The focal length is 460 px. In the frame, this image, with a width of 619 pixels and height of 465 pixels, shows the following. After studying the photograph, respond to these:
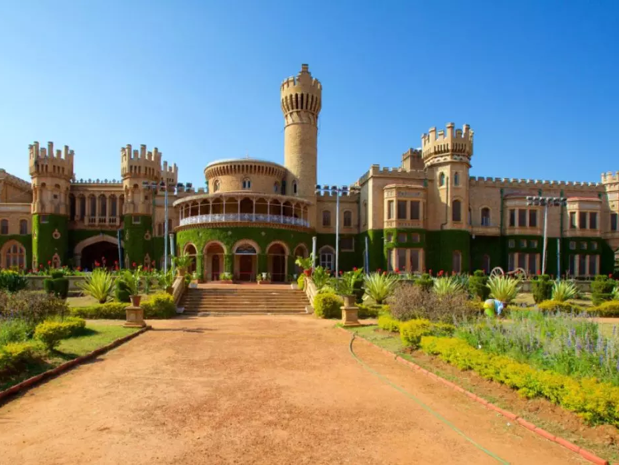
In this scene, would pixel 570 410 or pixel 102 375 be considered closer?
pixel 570 410

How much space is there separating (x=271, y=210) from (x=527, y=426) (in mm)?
34889

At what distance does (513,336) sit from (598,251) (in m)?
40.3

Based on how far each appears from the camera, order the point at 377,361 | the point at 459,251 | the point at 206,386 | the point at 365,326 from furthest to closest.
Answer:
1. the point at 459,251
2. the point at 365,326
3. the point at 377,361
4. the point at 206,386

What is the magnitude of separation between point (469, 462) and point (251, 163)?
3783cm

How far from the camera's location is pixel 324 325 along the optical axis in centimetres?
2009

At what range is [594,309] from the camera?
24815mm

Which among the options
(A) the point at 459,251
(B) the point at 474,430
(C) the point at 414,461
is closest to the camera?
(C) the point at 414,461

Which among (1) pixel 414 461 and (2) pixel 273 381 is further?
(2) pixel 273 381

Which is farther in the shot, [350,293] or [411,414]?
[350,293]

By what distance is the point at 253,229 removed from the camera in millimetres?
36697

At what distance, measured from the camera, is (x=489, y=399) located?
346 inches

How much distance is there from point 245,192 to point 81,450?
32079 mm

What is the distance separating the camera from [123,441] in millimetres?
6597

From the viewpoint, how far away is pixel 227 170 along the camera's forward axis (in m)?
43.0

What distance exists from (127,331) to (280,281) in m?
21.2

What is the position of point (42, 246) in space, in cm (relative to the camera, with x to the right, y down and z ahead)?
(-2514, 134, 4288)

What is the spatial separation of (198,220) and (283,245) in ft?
23.9

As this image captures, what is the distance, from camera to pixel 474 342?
11.9m

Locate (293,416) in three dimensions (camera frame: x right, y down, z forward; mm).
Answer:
(-272, 3140, 7833)

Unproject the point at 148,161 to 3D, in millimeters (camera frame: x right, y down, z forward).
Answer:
(-15796, -6992, 44808)

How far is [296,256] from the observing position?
3924 centimetres

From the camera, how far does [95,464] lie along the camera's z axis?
5799 mm
